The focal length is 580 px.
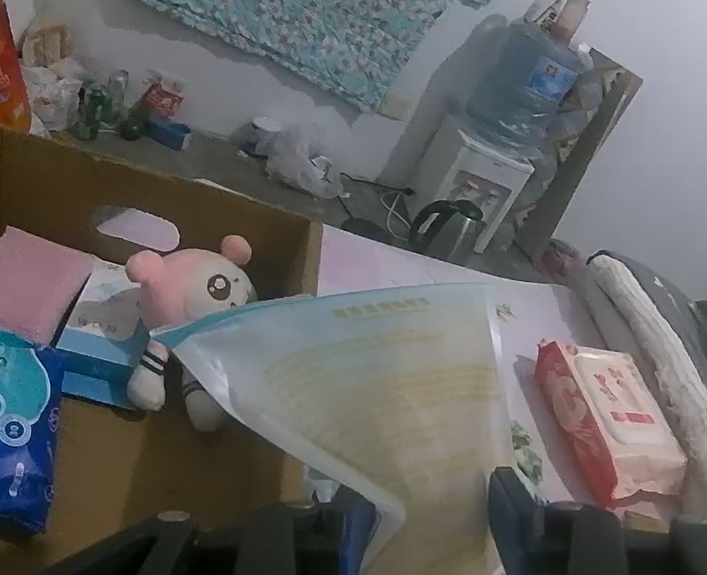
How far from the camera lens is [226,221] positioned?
446 mm

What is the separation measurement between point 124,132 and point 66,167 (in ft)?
4.561

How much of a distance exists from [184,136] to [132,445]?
1.509 m

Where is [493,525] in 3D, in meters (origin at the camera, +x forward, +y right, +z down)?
(0.119, 0.031, 0.053)

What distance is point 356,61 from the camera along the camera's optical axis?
174.6 centimetres

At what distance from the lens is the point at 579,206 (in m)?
2.051

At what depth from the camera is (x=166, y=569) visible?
7.5cm

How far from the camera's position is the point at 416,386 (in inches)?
5.18

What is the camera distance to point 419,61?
5.803 ft

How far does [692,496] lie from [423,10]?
1612 mm

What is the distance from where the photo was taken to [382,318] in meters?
0.135

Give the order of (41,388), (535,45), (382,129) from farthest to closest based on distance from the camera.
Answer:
(382,129) → (535,45) → (41,388)

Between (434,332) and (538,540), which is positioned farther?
(434,332)

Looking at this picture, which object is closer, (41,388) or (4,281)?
(41,388)

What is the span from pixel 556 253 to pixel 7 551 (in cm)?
206.3

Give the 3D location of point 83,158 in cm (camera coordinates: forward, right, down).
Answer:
(41.3, -21.4, -10.5)

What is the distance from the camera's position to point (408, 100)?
1.843 metres

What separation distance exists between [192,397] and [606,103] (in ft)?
5.819

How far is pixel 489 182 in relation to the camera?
69.08 inches

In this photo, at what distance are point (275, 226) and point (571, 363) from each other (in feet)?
1.070

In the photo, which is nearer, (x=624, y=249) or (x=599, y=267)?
(x=599, y=267)

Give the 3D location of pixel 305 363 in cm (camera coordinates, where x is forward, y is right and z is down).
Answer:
(12.9, -1.1, 1.7)

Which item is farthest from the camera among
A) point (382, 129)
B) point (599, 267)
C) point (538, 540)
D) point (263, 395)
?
point (382, 129)
